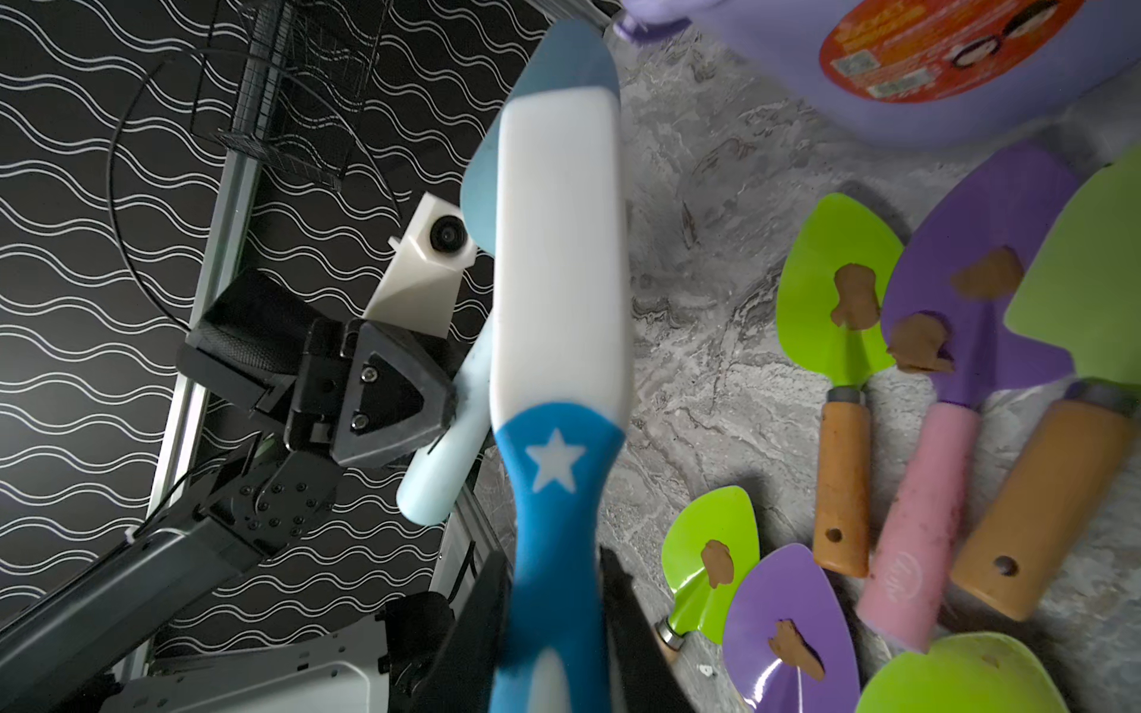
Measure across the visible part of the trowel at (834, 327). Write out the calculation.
True size ~ 19.2 cm
Edges: (815, 559), (846, 196)
Size in pixels = sqrt((846 - 815)**2 + (559 - 196)**2) = 364 px
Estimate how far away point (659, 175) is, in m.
0.414
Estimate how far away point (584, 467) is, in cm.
8.0
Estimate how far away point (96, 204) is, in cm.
42.9
